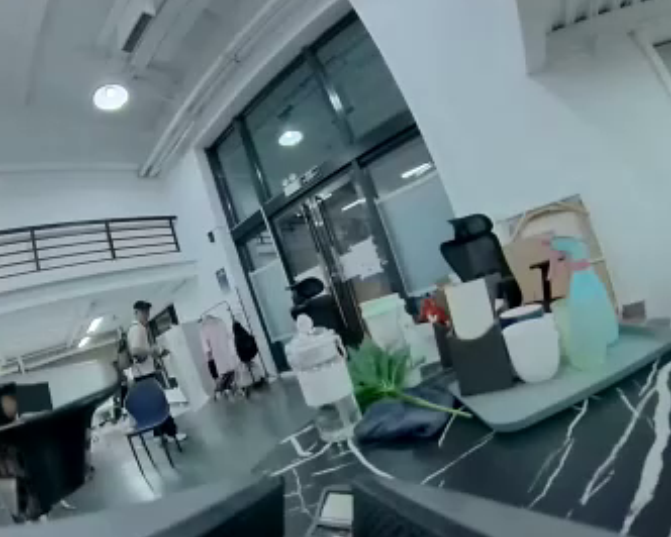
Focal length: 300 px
point [498, 352]/point [504, 263] closer to camera: point [498, 352]
point [423, 467] or point [275, 186] in front: point [423, 467]
camera range to point [318, 447]: 42.1 cm
farther of point [362, 158] and point [342, 499]: point [362, 158]
estimated 3D distance, point [498, 352] to point [275, 186]: 475.0 cm
point [362, 158] ↔ point [342, 499] distance: 405.7 cm
